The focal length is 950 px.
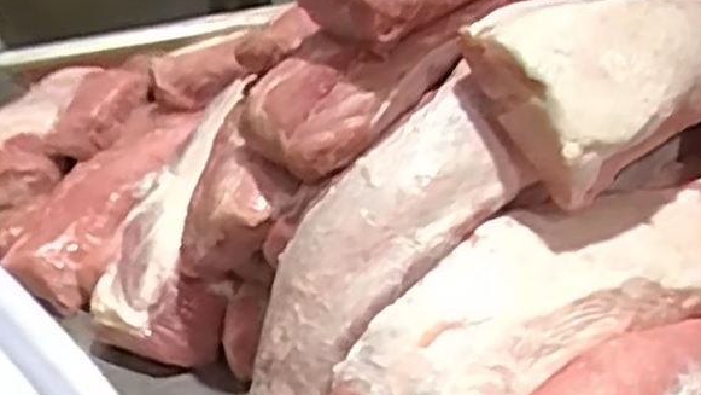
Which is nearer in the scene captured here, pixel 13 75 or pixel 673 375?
pixel 673 375

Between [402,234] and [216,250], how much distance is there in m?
0.210

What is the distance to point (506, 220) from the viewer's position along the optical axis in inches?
28.71

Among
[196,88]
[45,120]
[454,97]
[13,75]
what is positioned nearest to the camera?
[454,97]

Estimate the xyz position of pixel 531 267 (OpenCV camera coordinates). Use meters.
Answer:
(0.132, 0.051, 0.695)

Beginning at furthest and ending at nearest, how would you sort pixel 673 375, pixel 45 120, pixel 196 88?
pixel 45 120 → pixel 196 88 → pixel 673 375

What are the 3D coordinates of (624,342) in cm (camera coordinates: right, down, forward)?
(19.7, 10.4, 68.6)

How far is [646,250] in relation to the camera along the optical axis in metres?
0.738

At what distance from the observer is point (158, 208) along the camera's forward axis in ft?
3.043

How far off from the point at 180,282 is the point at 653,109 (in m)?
0.438

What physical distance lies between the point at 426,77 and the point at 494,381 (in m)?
0.262

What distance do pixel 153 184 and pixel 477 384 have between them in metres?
0.475

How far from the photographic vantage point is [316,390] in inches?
26.63

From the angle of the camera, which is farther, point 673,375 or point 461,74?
point 461,74

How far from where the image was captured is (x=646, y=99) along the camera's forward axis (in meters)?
0.725

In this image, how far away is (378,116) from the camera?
756 millimetres

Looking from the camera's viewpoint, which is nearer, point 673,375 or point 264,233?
point 673,375

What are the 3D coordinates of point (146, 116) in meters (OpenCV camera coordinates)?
(-0.270, -0.107, 1.263)

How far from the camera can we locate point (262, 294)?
0.893 m

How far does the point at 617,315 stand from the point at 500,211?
11.6cm

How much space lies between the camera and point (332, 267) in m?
0.690

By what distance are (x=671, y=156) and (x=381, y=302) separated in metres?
0.424

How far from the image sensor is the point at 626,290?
0.705 m
